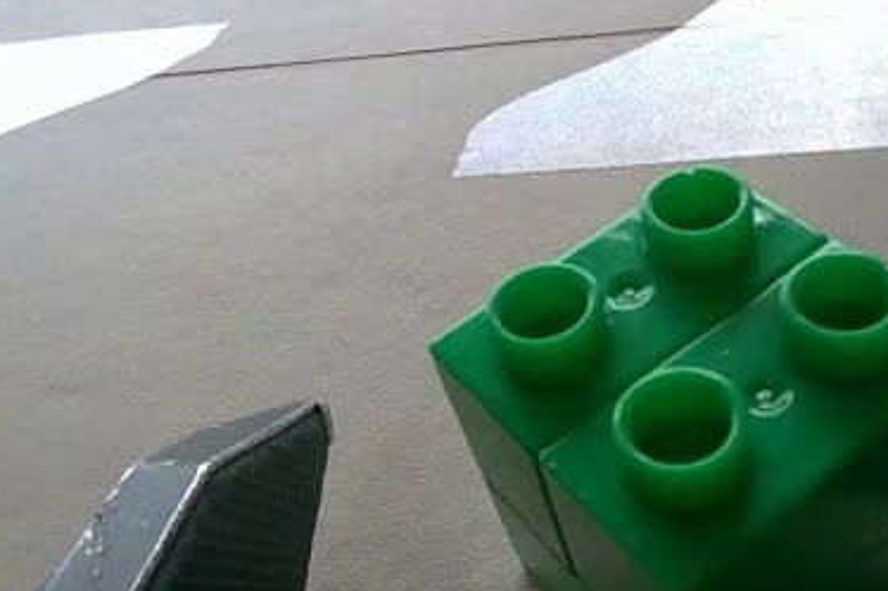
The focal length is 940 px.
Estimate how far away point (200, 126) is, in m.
0.191
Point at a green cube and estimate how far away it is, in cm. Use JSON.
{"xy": [573, 328], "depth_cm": 7.5}
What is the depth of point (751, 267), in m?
0.085
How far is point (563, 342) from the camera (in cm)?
7.8
